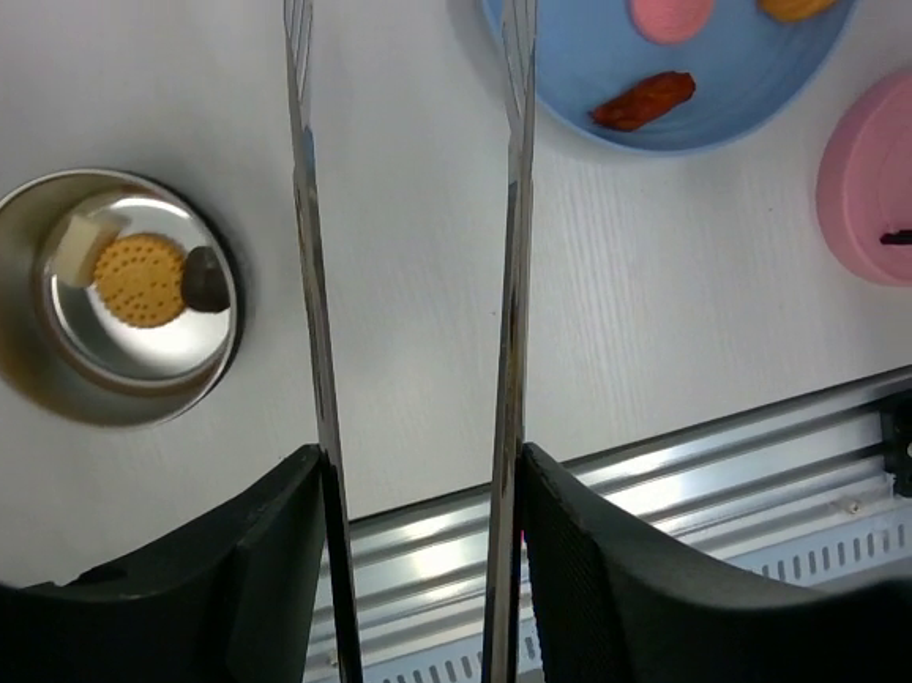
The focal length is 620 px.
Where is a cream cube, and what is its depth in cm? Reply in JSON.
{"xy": [79, 242], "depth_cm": 30.2}
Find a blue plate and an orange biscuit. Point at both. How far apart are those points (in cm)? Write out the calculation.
Blue plate: at (725, 123), depth ~ 32.3 cm
Orange biscuit: at (139, 281), depth ~ 31.8 cm
Difference in the image plane ~ 31.9 cm
Depth difference = 32.3 - 31.8 = 0.5 cm
Straight-line distance = sqrt(difference in the image plane**2 + depth difference**2) = sqrt(31.9**2 + 0.5**2) = 31.9 cm
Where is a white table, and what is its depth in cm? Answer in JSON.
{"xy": [660, 347], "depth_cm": 36.8}
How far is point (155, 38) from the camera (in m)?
0.31
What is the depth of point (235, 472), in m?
0.36
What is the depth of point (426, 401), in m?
0.36
